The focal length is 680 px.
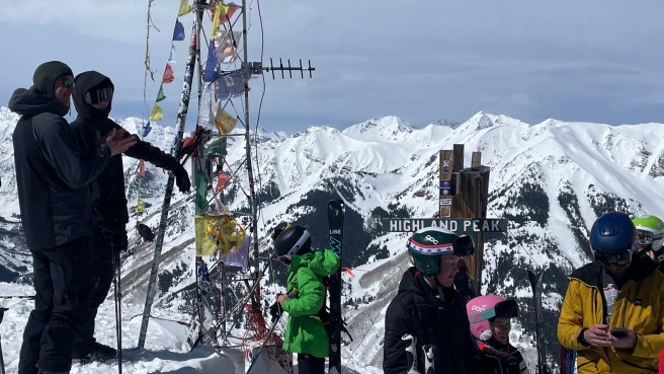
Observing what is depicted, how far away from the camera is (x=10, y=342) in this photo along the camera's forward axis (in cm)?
771

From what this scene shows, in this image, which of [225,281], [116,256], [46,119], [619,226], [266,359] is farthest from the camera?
[225,281]

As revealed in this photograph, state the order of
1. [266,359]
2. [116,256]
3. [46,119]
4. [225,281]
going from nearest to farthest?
[46,119] < [116,256] < [266,359] < [225,281]

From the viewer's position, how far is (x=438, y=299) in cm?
494

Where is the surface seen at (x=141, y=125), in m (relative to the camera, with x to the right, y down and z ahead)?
(-2.73, -0.89, 9.66)

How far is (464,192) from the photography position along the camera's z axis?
338 inches

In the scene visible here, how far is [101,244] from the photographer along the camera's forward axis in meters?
6.10

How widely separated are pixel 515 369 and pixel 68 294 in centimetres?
354

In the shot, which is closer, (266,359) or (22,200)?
(22,200)

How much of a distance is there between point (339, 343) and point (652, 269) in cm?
292

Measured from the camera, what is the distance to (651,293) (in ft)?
15.0

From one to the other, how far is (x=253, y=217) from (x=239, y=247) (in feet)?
1.57

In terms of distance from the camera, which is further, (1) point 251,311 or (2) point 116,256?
(1) point 251,311

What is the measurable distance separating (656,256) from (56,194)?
5.13 m

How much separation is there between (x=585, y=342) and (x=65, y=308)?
3.88 m

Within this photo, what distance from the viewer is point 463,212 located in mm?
8538

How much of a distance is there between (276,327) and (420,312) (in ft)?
11.4

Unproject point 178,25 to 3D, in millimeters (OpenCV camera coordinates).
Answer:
(-2003, -2102, 8778)

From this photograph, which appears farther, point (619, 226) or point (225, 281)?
point (225, 281)

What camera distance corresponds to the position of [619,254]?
447cm

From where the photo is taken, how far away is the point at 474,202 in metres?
8.49

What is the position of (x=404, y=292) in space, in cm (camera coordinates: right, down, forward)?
(52, 75, 493)

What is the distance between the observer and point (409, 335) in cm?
476
